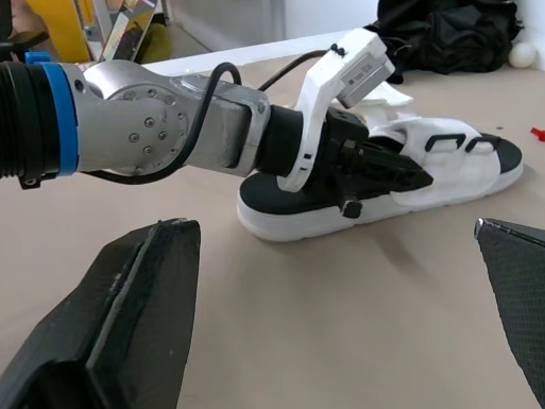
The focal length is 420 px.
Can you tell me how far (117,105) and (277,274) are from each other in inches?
5.74

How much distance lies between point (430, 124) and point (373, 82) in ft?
0.248

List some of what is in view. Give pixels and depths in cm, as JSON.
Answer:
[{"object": "sandal", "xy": [458, 163], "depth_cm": 33.8}]

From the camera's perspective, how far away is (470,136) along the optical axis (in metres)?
0.333

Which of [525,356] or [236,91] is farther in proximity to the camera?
[236,91]

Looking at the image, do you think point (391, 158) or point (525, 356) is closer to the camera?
point (525, 356)

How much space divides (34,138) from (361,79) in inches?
7.61

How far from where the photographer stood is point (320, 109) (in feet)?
0.893

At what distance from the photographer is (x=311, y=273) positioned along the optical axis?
288mm

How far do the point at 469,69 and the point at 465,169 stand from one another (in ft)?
1.374

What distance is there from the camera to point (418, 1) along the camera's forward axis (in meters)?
0.693

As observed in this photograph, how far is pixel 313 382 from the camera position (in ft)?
0.722

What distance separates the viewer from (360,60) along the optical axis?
10.39 inches

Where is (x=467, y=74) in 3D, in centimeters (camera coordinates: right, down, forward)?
(31.9, -21.3, 66.0)

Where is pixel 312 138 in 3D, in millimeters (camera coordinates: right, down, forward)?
(27, -44, 277)

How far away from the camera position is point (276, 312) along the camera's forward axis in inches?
10.29

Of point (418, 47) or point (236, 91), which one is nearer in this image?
point (236, 91)

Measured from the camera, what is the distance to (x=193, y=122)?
9.86 inches
